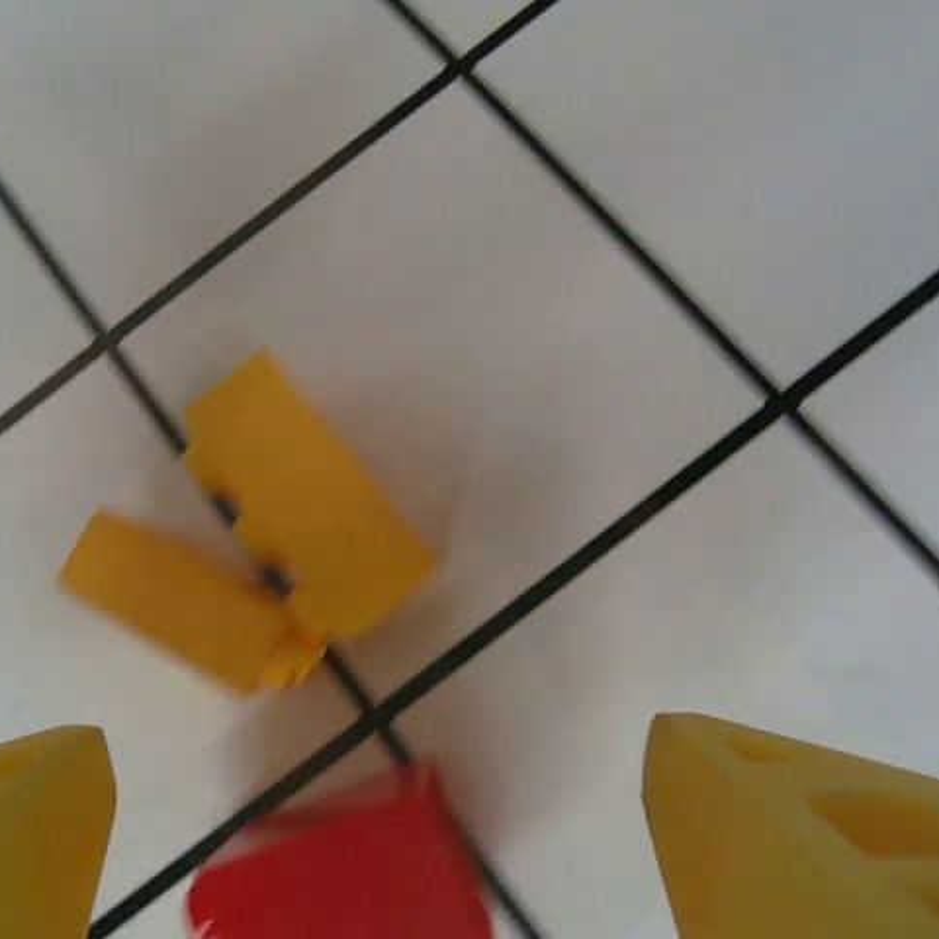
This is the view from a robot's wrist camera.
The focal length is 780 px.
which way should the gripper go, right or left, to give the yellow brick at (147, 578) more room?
Right.

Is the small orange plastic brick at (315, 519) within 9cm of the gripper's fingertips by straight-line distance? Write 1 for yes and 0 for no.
1

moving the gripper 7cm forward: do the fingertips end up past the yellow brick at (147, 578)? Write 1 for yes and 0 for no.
1

